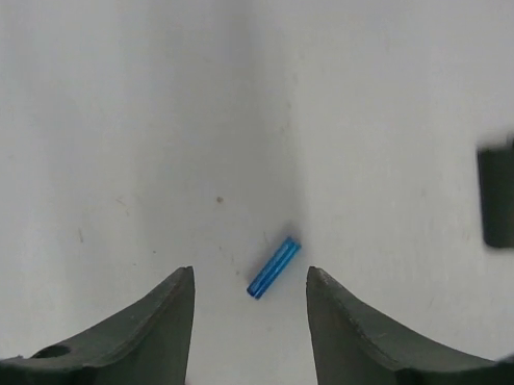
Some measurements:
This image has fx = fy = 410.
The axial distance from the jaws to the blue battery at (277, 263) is 0.059 m.
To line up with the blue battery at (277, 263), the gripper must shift right.
